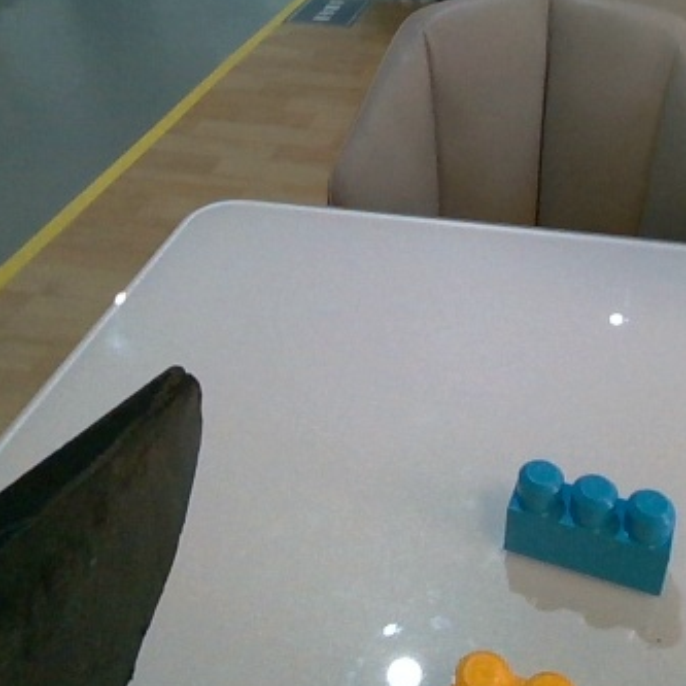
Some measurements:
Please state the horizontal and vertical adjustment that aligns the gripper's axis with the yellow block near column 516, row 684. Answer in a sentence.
It's 18 mm to the right and 296 mm down in the gripper's frame.
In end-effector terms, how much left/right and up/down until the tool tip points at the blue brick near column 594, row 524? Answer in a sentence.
The gripper is lined up with the blue brick near column 594, row 524 once it moves 68 mm to the right and 300 mm down.
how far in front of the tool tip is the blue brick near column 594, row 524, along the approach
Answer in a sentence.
Looking down the gripper's axis, the fingertips are behind the blue brick near column 594, row 524 by 236 mm.
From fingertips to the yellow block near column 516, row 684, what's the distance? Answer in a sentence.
The yellow block near column 516, row 684 sits 328 mm from the gripper's fingertips.
